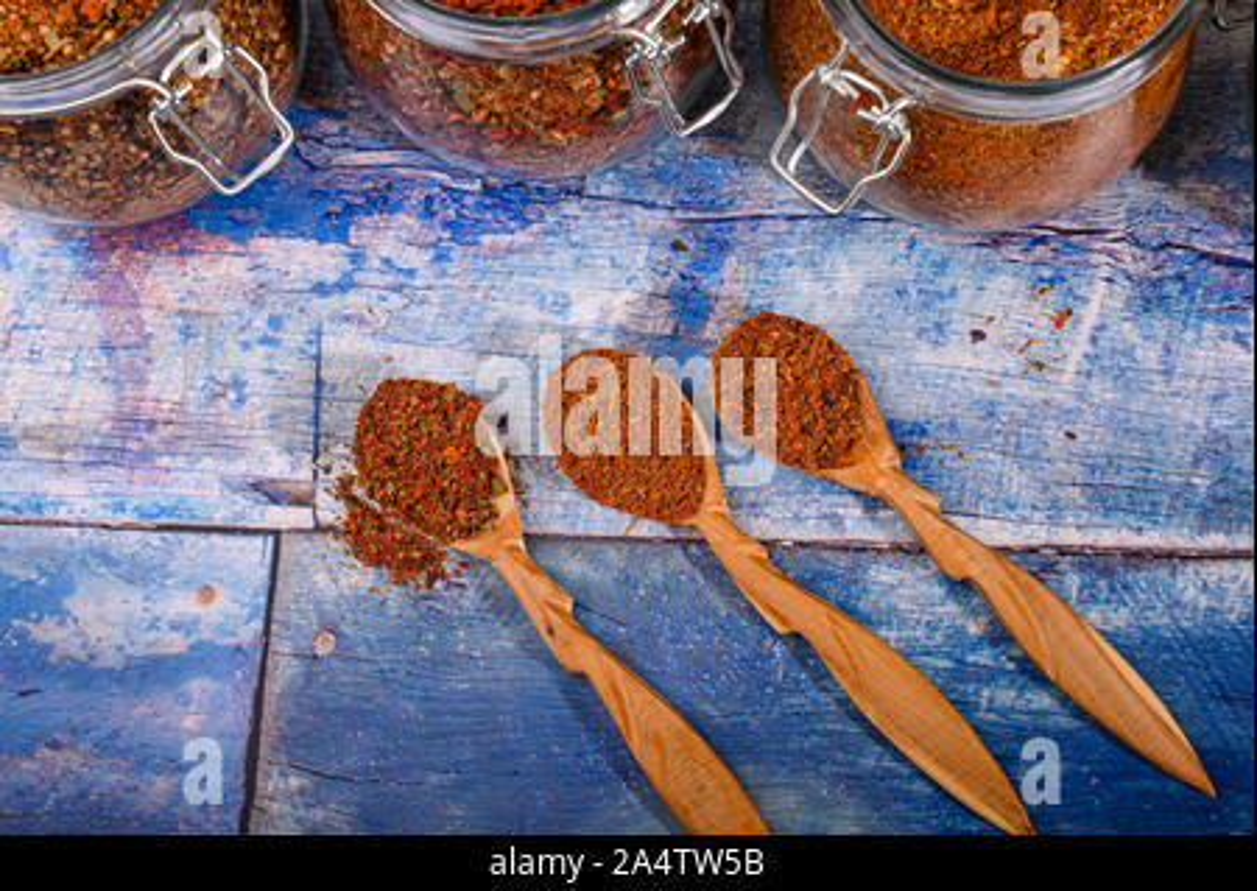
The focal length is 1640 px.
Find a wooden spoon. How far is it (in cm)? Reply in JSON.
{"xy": [1020, 607], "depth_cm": 48.9}
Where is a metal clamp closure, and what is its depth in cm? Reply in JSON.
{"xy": [185, 82], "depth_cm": 43.5}
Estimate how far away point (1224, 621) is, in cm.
50.2
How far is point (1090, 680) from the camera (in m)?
0.489
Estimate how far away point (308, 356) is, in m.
0.508
